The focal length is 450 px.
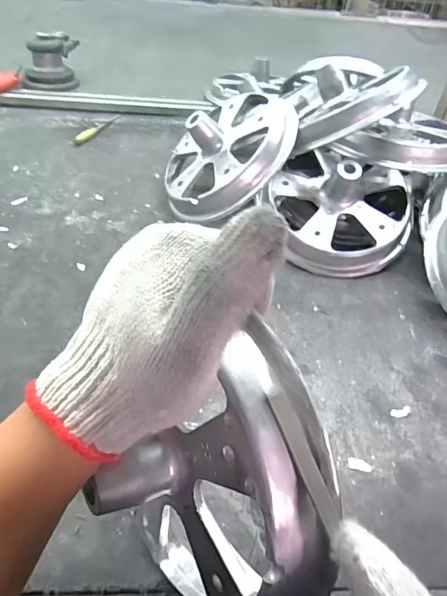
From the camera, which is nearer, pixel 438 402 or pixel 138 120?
pixel 438 402

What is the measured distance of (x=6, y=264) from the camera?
54.9 centimetres

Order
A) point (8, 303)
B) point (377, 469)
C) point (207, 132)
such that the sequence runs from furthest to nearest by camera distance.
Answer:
point (207, 132) > point (8, 303) > point (377, 469)

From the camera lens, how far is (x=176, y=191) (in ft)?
2.01

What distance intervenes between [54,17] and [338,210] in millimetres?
1139

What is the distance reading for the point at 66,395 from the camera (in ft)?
0.69

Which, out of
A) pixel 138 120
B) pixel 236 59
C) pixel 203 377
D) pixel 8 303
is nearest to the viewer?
pixel 203 377

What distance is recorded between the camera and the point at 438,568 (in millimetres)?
342

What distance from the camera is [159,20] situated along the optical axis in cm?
136.2

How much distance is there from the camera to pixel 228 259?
17.4cm

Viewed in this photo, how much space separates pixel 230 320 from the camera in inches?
7.17

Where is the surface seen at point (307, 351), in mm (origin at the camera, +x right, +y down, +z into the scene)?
(92, 58, 488)

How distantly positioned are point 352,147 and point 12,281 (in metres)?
0.47

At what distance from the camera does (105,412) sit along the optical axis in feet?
0.68

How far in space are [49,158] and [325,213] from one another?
461mm

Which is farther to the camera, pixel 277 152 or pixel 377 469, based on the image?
pixel 277 152

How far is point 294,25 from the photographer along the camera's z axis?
1.34 metres

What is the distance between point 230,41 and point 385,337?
110.7 cm

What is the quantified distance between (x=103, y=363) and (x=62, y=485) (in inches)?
2.47

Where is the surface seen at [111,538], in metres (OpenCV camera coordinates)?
(-0.087, 0.187, 0.347)

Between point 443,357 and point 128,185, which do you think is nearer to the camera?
point 443,357

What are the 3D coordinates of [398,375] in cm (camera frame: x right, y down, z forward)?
(18.5, 8.2, 47.2)

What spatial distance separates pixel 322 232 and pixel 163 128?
42.0 centimetres
